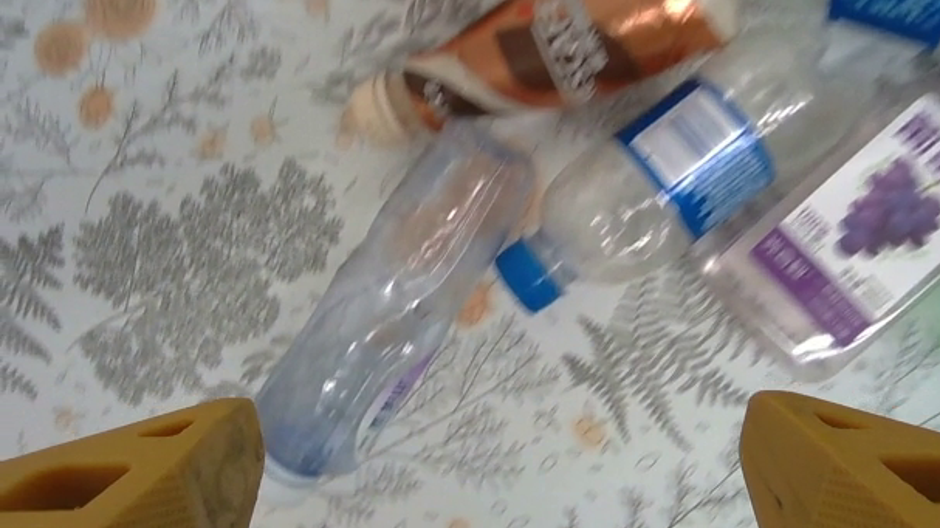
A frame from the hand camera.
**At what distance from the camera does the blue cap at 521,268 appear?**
25.5 centimetres

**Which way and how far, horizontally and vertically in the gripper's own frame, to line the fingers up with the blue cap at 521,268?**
1.0 centimetres right and 6.4 centimetres down

